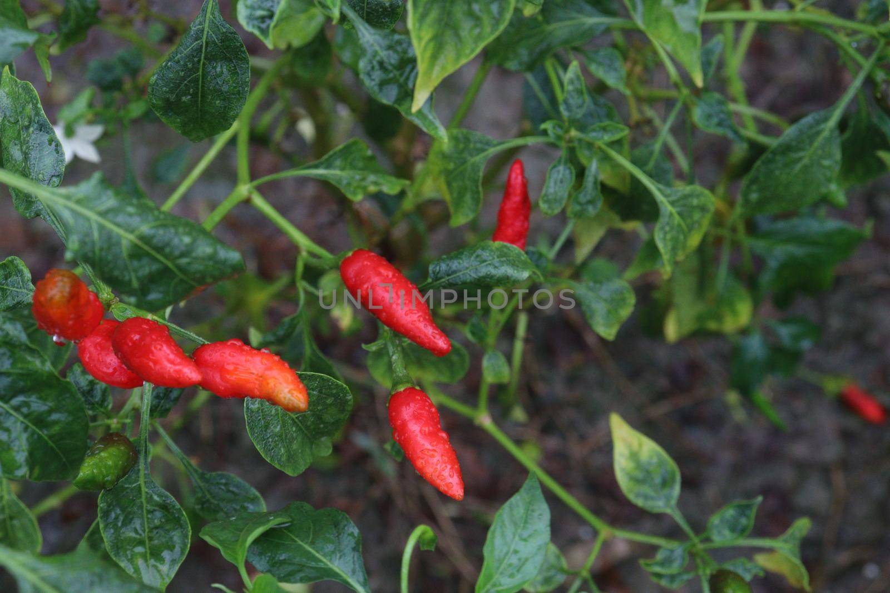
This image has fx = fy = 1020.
Input: Please estimate how far the glossy green leaf located at (x=139, y=244) lies from the green stem located at (x=201, y=165). Answer in cm. A rough figure will do.
Output: The distance is about 11 cm.
Input: Check whether the green stem located at (x=201, y=165) lies at a greater depth than the red chili pepper located at (x=250, y=374). Reply YES or NO.
Output: YES
Input: Please determine how far apart the spot at pixel (x=55, y=403) and the red chili pepper located at (x=250, y=374) are. Answer in cm. A rough figure will do.
Output: About 4 cm.
Input: Which is closer to where the photo was taken from, the spot at pixel (x=700, y=314) or the spot at pixel (x=38, y=457)?
Output: The spot at pixel (x=38, y=457), it seems.
